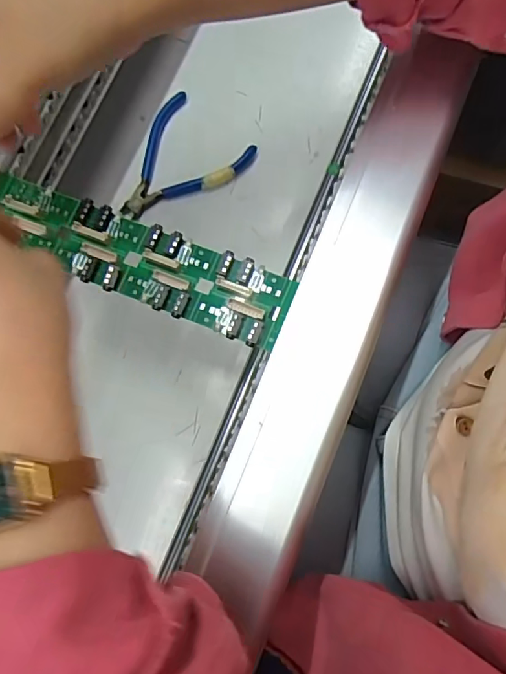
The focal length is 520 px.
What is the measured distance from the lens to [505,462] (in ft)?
0.69

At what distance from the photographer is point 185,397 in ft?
1.24

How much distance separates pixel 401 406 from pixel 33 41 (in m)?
0.33

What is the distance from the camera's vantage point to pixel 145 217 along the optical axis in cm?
41.2

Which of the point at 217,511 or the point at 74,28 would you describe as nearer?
the point at 74,28

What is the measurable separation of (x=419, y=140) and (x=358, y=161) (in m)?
0.04

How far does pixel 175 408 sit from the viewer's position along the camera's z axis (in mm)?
377

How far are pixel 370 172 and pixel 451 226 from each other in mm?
690

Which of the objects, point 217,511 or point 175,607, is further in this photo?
point 217,511

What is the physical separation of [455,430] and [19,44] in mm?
274

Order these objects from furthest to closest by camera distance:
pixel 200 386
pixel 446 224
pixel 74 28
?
pixel 446 224 > pixel 200 386 > pixel 74 28

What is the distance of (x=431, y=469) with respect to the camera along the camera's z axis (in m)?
0.29

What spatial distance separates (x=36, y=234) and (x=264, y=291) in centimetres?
13.1

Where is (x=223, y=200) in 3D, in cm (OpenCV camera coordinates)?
(-2.3, -10.8, 41.5)

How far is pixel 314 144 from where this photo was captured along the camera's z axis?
41.8 cm

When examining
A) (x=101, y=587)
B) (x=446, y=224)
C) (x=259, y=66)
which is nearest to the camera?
(x=101, y=587)

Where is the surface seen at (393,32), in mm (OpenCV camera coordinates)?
(66, -144, 244)

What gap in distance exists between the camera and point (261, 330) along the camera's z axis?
27.4cm

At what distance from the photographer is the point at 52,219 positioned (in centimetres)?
30.0

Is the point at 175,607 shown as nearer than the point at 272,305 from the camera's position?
Yes

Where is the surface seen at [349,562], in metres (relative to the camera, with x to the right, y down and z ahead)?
(0.075, 0.173, 0.390)

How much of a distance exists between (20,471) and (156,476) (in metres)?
0.22

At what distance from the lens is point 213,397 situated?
14.87 inches
